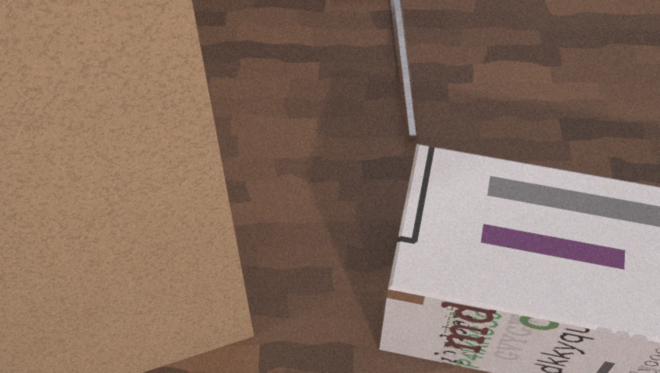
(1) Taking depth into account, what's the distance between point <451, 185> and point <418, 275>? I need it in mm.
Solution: 28 millimetres
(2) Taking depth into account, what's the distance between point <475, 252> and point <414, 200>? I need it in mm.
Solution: 21 millimetres
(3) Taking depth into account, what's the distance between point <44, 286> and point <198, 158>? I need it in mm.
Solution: 49 millimetres
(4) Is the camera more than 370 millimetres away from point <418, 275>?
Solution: nope
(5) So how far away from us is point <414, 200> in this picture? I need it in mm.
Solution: 223 millimetres
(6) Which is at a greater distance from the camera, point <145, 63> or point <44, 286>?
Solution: point <44, 286>
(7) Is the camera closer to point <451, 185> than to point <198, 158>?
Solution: nope
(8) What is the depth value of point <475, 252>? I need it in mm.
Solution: 215 millimetres
